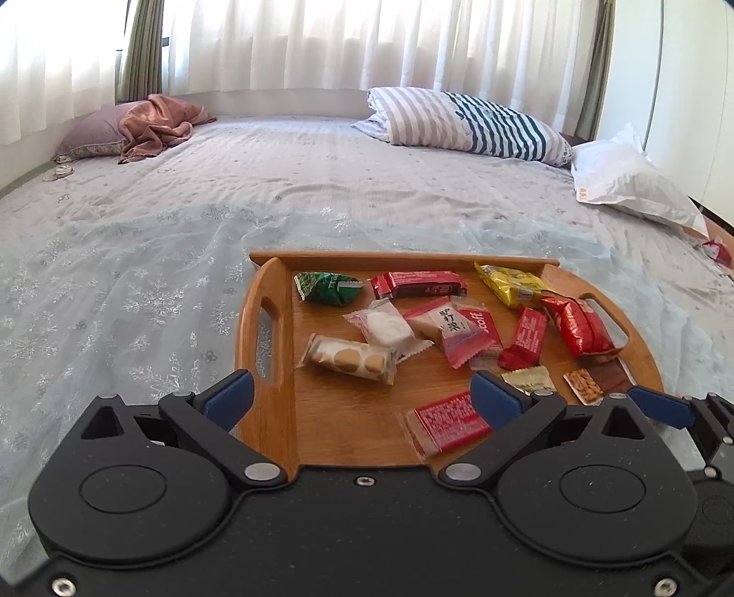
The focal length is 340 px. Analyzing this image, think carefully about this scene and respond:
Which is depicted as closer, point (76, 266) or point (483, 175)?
point (76, 266)

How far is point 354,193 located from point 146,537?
56.2 centimetres

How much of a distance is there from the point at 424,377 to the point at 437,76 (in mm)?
1570

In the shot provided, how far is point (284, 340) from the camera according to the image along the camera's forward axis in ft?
0.805

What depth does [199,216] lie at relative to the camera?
1.275ft

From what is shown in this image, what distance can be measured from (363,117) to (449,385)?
1.505 m

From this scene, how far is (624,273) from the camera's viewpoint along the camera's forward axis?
449mm

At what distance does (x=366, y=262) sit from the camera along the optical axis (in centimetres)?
34.4

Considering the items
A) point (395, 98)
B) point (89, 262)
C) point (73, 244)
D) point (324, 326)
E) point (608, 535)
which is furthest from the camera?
point (395, 98)

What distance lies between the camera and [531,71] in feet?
4.429

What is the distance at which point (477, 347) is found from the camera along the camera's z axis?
24.8cm

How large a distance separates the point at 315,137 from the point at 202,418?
3.501 ft

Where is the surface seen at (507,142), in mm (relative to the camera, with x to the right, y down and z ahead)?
(551, -570, 1165)

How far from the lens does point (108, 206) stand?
0.448m

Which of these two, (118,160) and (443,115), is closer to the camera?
(118,160)

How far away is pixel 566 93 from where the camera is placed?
140.3 cm

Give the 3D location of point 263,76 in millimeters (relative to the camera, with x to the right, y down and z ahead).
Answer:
(-465, -969, 1289)
